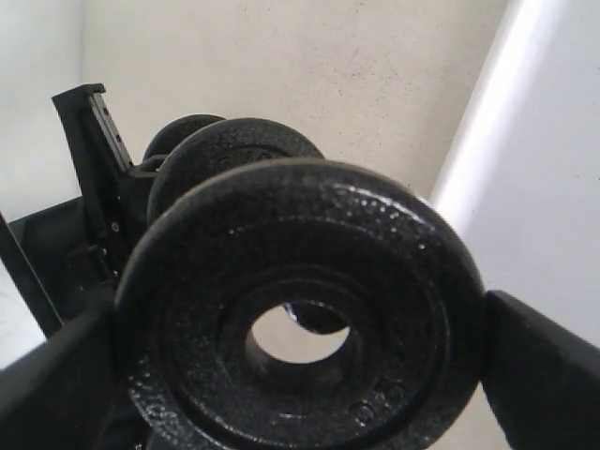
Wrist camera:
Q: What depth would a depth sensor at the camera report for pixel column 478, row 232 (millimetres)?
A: 227 mm
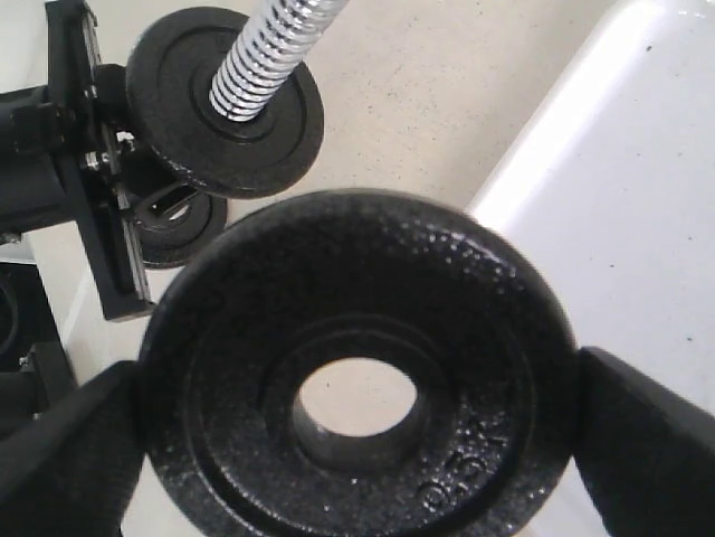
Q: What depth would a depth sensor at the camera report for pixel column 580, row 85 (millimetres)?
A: 223 mm
